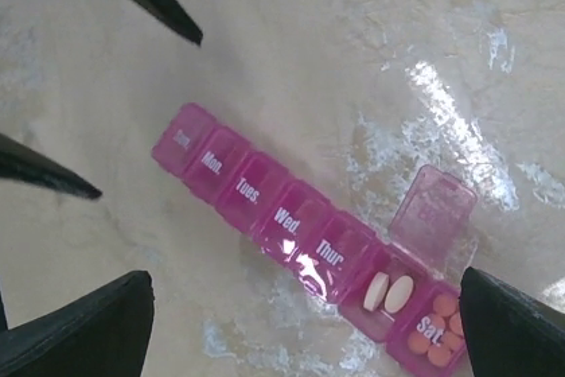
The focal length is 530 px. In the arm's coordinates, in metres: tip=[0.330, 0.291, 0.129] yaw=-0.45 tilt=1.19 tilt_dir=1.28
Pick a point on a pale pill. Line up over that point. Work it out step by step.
Pale pill: pixel (401, 290)
Where the gripper would land: (387, 314)
Error right in the image ≈ 0.007 m
Error up in the image ≈ 0.011 m
Image right, in the arm's axes = (cos(yaw), sin(yaw)) = (cos(-0.45), sin(-0.45)) = (0.900, -0.435)
Image up, in the arm's axes = (-sin(yaw), cos(yaw)) = (0.435, 0.900)
Move = error right * image right + error up * image up = 0.007 * (0.900, -0.435) + 0.011 * (0.435, 0.900) = (0.011, 0.007) m
New position = tip + move = (0.330, 0.291) + (0.011, 0.007) = (0.341, 0.298) m
Length of the move = sqrt(0.011^2 + 0.007^2) = 0.013 m
Lined up to begin with (within 0.02 m)? 0.013 < 0.02, so yes
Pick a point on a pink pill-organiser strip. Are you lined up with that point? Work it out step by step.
Pink pill-organiser strip: pixel (312, 237)
Where the gripper would land: (387, 314)
Error right in the image ≈ -0.032 m
Error up in the image ≈ 0.037 m
Image right, in the arm's axes = (cos(yaw), sin(yaw)) = (cos(-0.45), sin(-0.45)) = (0.900, -0.435)
Image up, in the arm's axes = (-sin(yaw), cos(yaw)) = (0.435, 0.900)
Move = error right * image right + error up * image up = -0.032 * (0.900, -0.435) + 0.037 * (0.435, 0.900) = (-0.013, 0.047) m
New position = tip + move = (0.330, 0.291) + (-0.013, 0.047) = (0.317, 0.338) m
Length of the move = sqrt((-0.013)^2 + 0.047^2) = 0.049 m
Lined up (within 0.02 m)? 0.049 >= 0.02, so no
